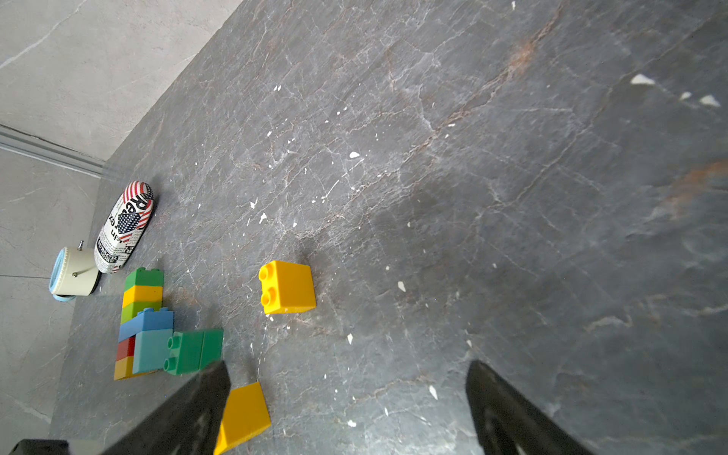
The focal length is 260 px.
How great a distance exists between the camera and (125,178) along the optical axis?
1.706 ft

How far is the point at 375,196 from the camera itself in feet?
0.628

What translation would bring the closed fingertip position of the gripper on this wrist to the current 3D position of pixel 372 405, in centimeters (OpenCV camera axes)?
(1.3, 5.3, 6.5)

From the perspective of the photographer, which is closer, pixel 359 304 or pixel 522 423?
pixel 522 423

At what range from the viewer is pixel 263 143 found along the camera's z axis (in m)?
0.284

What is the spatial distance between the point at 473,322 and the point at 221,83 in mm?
424

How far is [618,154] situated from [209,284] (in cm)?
34.1

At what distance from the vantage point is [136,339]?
0.280 meters

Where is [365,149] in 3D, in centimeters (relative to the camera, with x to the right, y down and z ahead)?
(1.2, -5.9, 20.6)

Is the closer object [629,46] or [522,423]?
[522,423]

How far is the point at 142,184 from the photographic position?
0.391 m

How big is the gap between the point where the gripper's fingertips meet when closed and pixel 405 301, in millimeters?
76

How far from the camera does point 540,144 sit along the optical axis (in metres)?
0.141

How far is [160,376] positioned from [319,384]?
0.237m

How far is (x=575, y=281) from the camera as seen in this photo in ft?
0.398

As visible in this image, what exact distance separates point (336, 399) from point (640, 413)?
15.1cm

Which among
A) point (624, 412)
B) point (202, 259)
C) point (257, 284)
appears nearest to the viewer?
point (624, 412)

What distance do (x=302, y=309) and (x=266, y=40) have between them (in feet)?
1.060

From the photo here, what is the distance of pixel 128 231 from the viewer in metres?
0.385

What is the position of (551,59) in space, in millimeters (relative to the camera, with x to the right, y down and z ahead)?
(116, -90, 147)

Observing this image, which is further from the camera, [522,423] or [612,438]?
[612,438]

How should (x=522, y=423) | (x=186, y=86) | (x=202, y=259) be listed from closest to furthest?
1. (x=522, y=423)
2. (x=202, y=259)
3. (x=186, y=86)

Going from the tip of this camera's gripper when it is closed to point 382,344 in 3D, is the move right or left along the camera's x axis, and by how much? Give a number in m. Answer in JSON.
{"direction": "right", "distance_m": 0.020}

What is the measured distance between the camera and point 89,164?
654mm

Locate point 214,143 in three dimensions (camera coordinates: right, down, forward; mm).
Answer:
(-183, -105, 344)

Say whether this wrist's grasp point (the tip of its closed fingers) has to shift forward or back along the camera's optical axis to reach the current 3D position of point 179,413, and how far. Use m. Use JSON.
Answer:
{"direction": "back", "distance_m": 0.024}

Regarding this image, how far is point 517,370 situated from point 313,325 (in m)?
0.132
